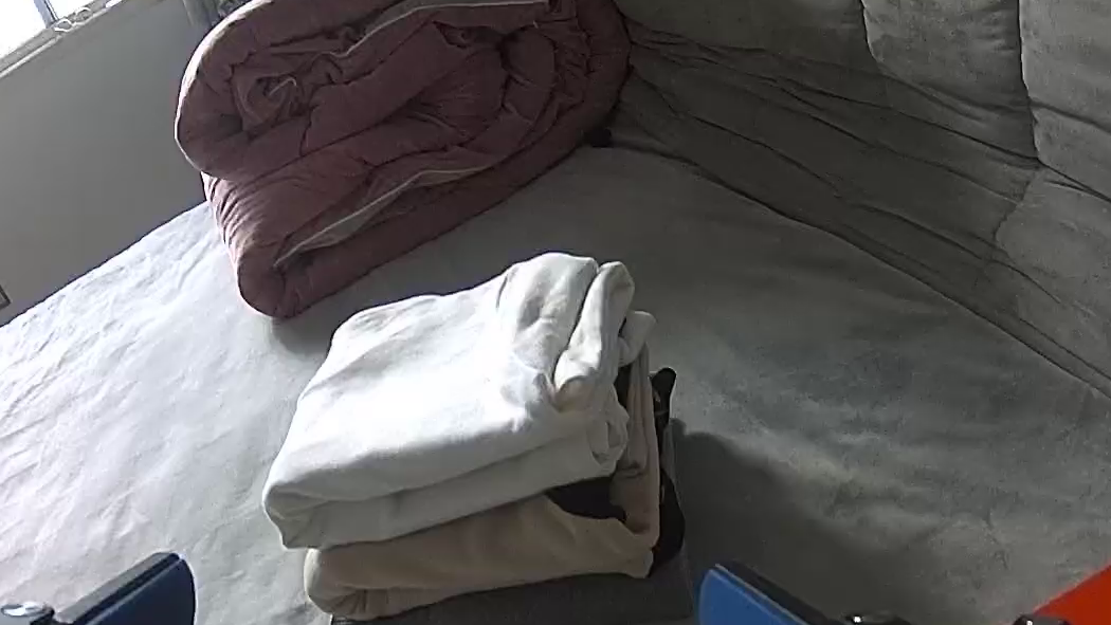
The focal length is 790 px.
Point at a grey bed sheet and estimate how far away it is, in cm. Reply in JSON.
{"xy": [866, 443], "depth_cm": 37.7}
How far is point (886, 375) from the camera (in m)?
0.402
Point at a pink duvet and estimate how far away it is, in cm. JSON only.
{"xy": [354, 114], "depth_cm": 79.6}
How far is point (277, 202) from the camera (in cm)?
80.1
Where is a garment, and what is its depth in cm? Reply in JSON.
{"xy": [442, 405], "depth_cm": 35.5}
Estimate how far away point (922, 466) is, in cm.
34.8
